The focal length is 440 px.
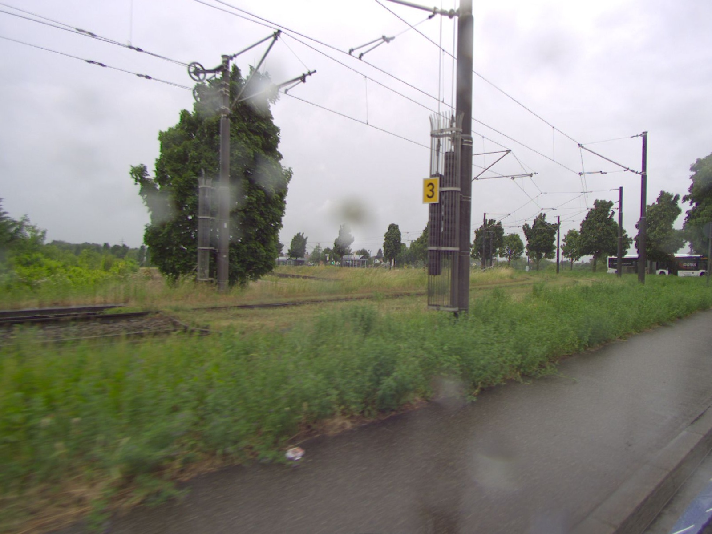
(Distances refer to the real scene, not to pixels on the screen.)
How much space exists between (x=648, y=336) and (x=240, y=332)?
24.9 feet

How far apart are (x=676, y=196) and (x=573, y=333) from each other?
5139 cm

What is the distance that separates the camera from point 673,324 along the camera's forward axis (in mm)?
9495

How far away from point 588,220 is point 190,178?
5494 cm

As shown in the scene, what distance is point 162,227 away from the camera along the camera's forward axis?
58.7 ft

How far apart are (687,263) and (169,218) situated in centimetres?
5729

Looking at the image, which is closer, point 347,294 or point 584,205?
point 347,294

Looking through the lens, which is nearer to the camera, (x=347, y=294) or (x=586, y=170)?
(x=347, y=294)

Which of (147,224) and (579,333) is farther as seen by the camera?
(147,224)

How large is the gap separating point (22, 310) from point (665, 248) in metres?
52.8

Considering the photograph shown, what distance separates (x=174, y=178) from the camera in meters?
17.1

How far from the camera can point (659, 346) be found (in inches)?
276

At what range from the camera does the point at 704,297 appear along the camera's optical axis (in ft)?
41.4

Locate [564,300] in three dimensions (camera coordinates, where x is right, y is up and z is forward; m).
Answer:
(4.38, -0.67, 9.15)

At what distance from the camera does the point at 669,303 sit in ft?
31.0

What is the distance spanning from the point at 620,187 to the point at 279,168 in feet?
89.4

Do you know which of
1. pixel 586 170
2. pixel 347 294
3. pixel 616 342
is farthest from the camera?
pixel 586 170

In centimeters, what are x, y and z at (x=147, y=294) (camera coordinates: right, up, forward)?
(-557, -72, 1201)

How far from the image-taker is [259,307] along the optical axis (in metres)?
10.7

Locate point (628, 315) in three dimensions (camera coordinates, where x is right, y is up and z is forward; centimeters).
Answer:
(513, -88, 816)

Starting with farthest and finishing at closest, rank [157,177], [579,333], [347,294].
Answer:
[157,177], [347,294], [579,333]

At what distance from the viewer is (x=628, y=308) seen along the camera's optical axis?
8.32 metres

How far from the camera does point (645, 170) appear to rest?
64.8 ft
